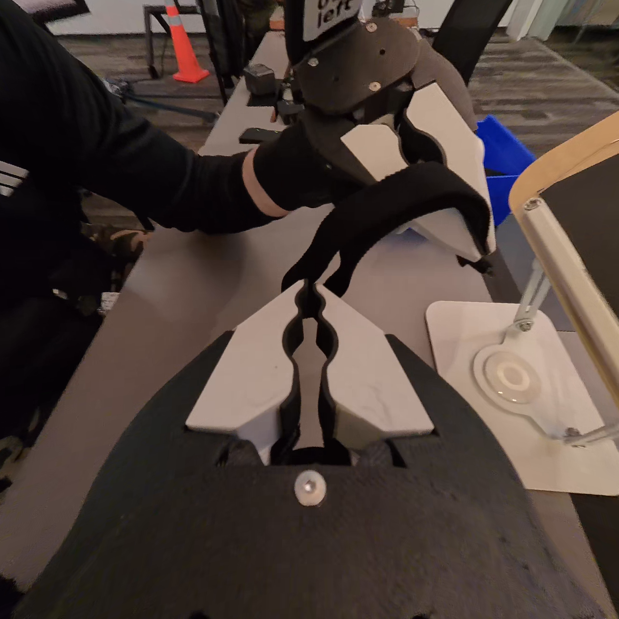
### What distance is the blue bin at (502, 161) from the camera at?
46.8 centimetres

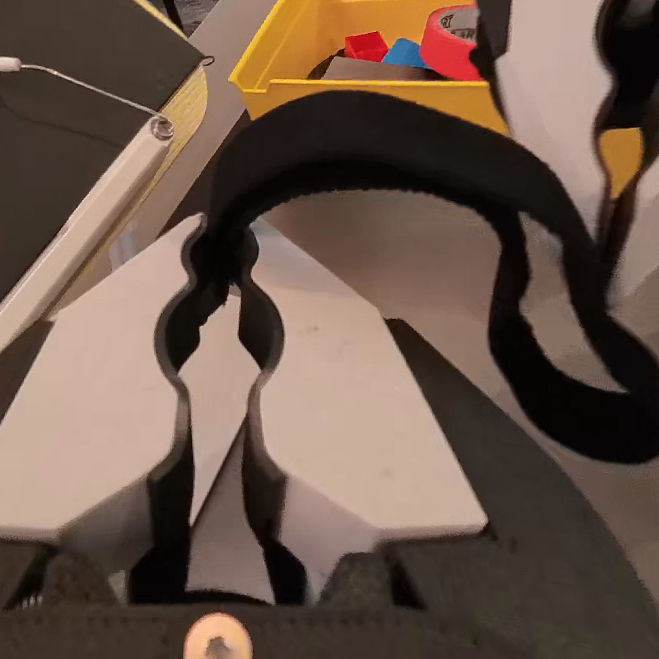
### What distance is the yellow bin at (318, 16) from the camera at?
49.9 centimetres

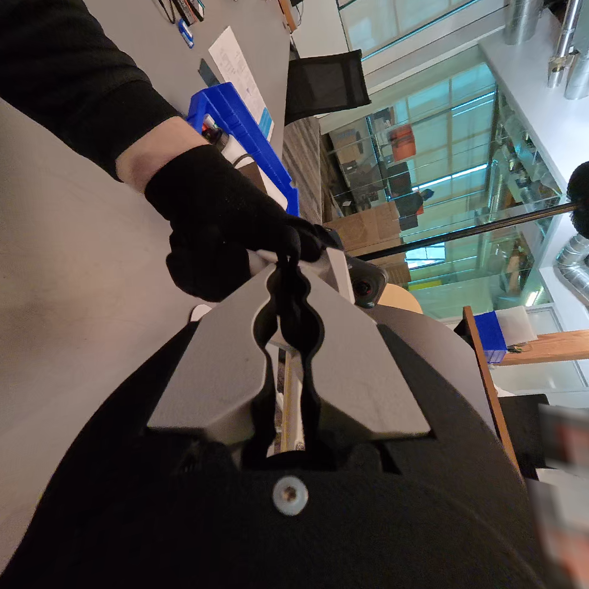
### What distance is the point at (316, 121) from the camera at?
491.4 centimetres

